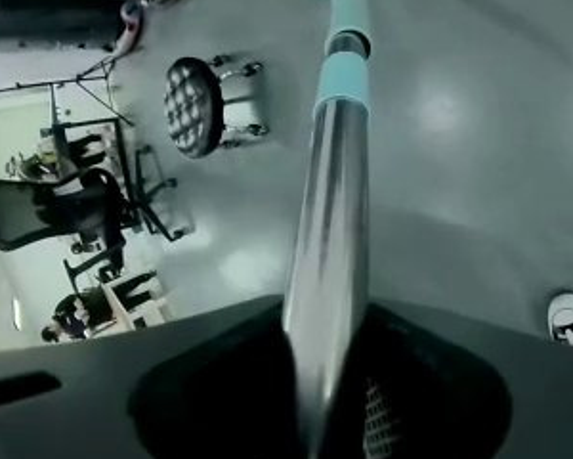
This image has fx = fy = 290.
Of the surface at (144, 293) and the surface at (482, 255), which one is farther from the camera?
The surface at (144, 293), by depth.
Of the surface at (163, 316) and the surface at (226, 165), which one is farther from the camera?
The surface at (163, 316), by depth.
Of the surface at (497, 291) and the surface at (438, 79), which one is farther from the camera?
The surface at (497, 291), by depth.
